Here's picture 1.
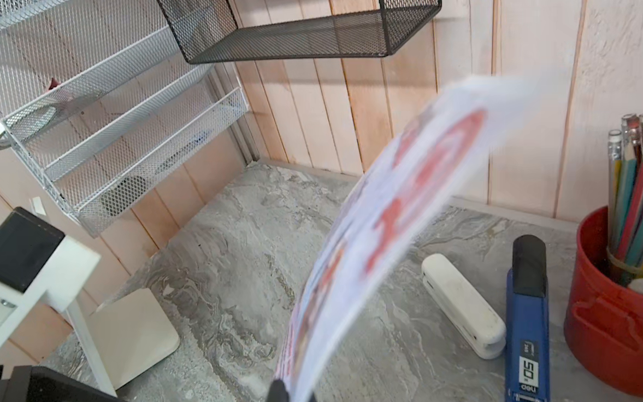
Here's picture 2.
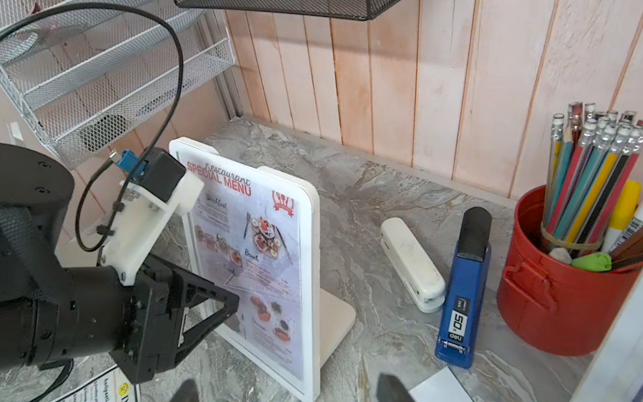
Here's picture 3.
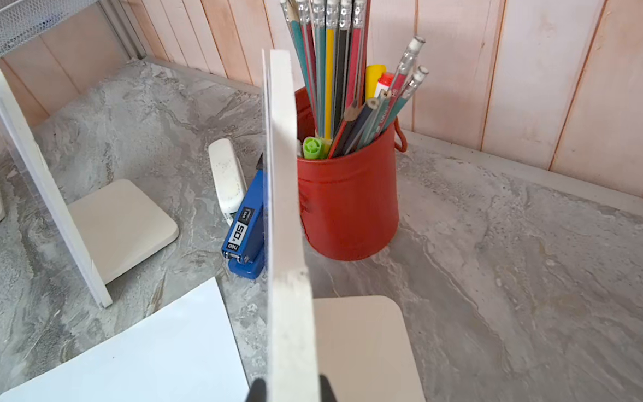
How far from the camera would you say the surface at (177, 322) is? About 32.6 centimeters
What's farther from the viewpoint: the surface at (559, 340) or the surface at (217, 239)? The surface at (217, 239)
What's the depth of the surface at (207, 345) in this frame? About 30.7 centimeters
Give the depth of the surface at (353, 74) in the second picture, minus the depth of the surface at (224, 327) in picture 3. 26.8 centimeters
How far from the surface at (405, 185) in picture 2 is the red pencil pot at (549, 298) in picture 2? About 25.9 centimeters
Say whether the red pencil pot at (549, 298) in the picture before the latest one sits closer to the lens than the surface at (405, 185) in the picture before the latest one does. Yes
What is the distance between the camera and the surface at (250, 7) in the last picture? About 49.3 centimeters
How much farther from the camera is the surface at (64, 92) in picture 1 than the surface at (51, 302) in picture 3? 6.4 centimeters
